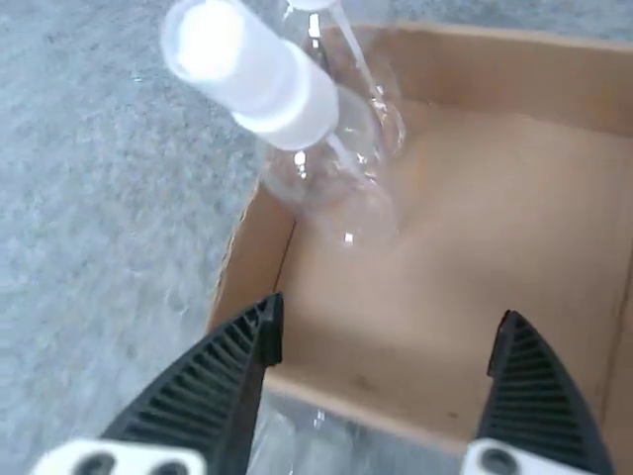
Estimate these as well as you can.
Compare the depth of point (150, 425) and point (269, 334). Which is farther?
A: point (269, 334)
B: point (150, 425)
A: point (269, 334)
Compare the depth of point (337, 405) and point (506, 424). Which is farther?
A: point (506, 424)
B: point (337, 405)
B: point (337, 405)
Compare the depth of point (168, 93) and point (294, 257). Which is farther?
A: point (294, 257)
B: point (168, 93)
B: point (168, 93)
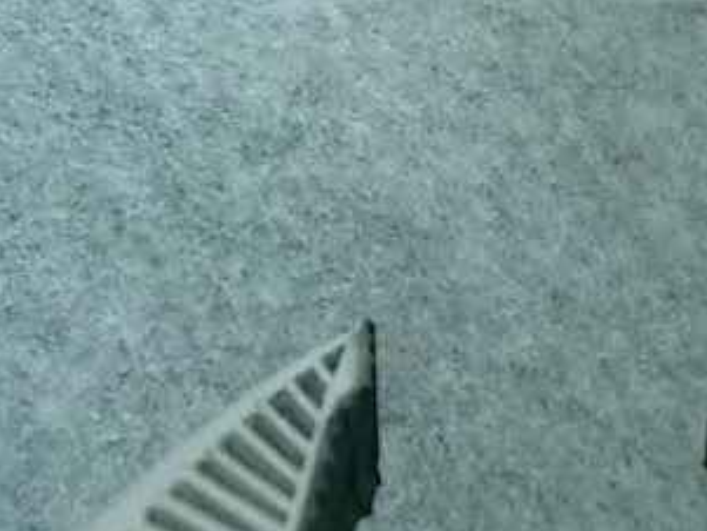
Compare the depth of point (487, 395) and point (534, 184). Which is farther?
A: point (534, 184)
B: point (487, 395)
A: point (534, 184)
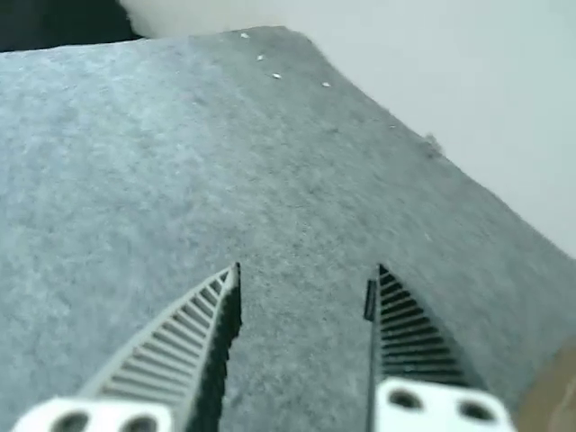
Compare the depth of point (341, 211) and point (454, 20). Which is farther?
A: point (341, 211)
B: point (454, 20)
B: point (454, 20)
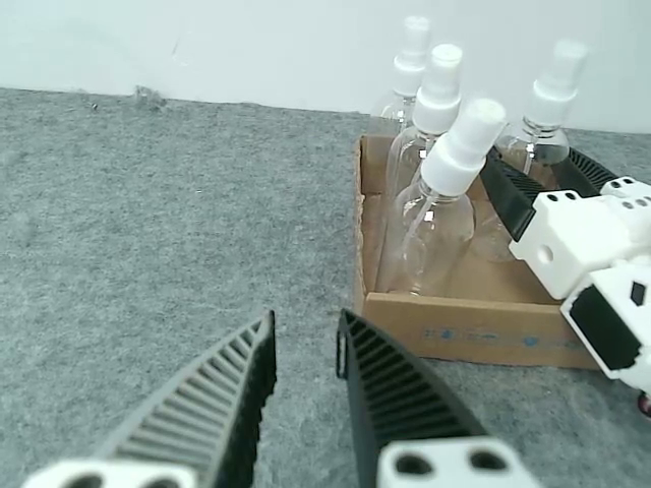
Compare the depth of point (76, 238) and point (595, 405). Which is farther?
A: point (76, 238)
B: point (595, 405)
A: point (76, 238)
